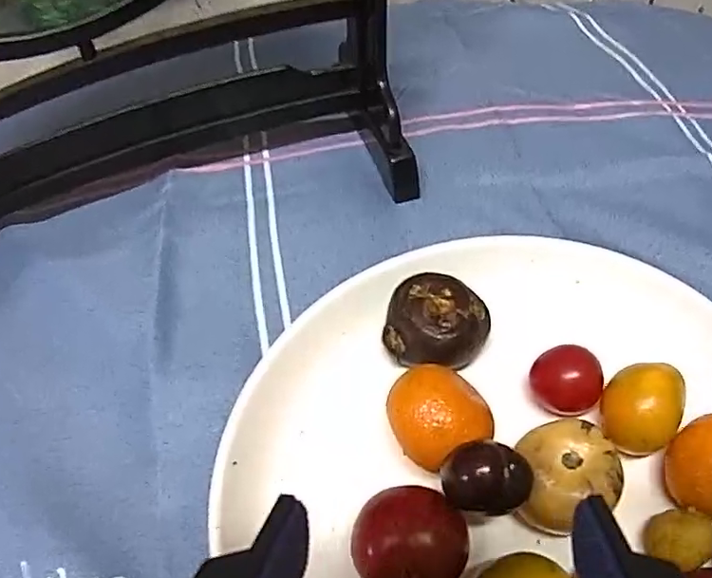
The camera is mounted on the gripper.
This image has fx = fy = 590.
The distance from the camera to the spot at pixel <576, 66> is 0.424 meters.
In camera coordinates, the spot at pixel <498, 258> has a depth of 0.274 meters.
Looking through the camera, the spot at pixel <506, 487> is about 0.181 meters away.
